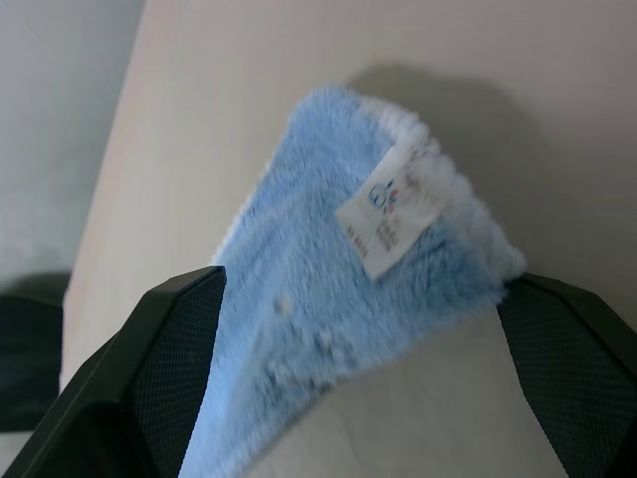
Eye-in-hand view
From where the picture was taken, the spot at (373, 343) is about 9.9 cm away.
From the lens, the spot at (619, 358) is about 6.1 cm away.
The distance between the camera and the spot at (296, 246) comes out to 13.4 cm.
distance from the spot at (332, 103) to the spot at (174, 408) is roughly 9.7 cm
